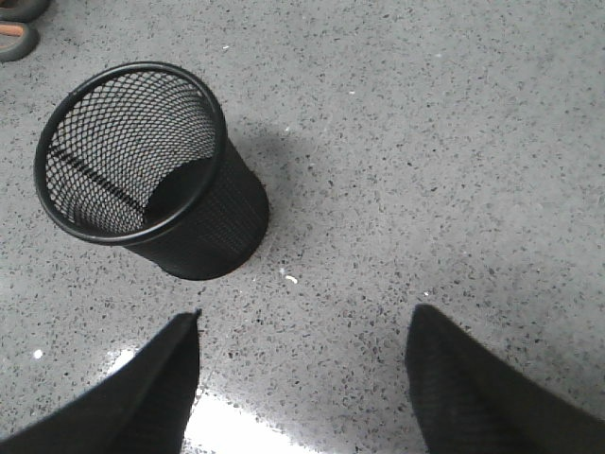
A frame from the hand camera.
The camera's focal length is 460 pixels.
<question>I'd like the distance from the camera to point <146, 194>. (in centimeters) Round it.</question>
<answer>Depth: 29 cm.</answer>
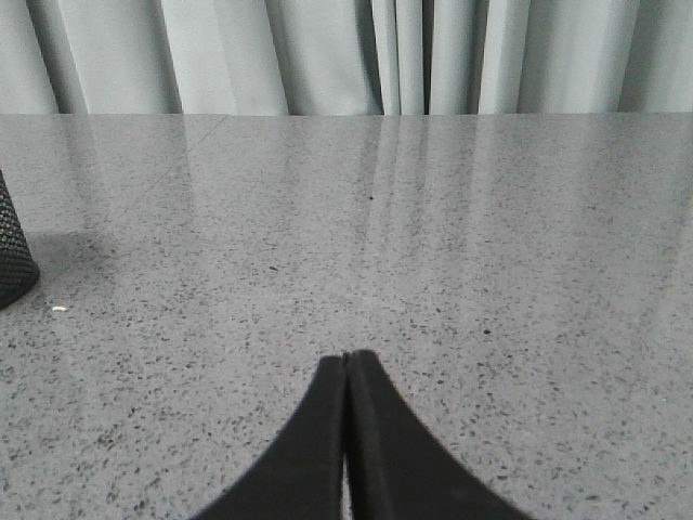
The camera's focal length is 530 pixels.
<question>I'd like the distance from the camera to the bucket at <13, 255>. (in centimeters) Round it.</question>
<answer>Depth: 28 cm.</answer>
